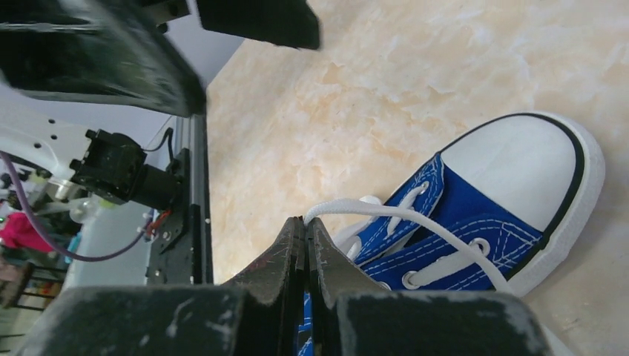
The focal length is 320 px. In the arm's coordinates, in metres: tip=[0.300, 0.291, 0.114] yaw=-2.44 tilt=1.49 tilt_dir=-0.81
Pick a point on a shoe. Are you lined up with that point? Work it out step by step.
Shoe: at (475, 229)
Spot straight below the gripper: (363, 254)
Error right in the image ≈ 0.060 m
Error up in the image ≈ -0.003 m
Image right, in the arm's axes = (cos(yaw), sin(yaw)) = (cos(-2.44), sin(-2.44)) = (-0.764, -0.645)
Image up, in the arm's axes = (-sin(yaw), cos(yaw)) = (0.645, -0.764)
Move = error right × image right + error up × image up = 0.060 × (-0.764, -0.645) + (-0.003) × (0.645, -0.764) = (-0.048, -0.036) m
New position = tip + move = (0.300, 0.291) + (-0.048, -0.036) = (0.252, 0.255) m
Length of the move = √((-0.048)² + (-0.036)²) = 0.060 m
Lined up (within 0.02 m)? 0.060 ≥ 0.02, so no
